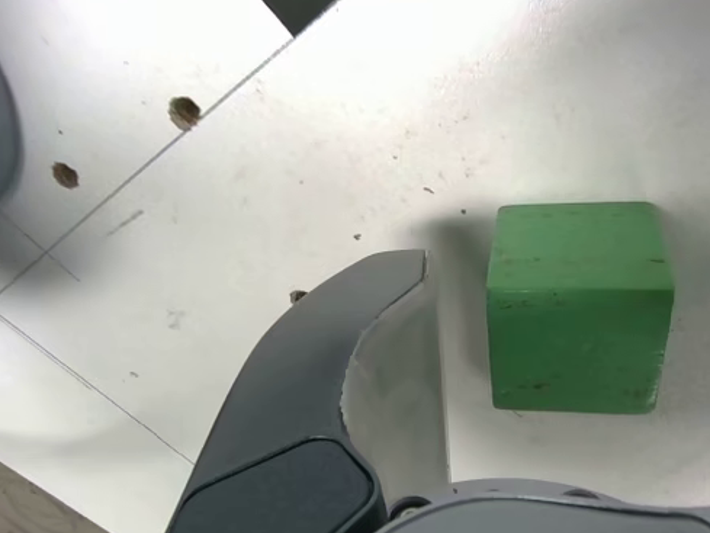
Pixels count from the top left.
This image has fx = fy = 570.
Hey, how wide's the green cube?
It measures about 3.8 cm.
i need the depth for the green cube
The green cube sits about 12.1 cm away.
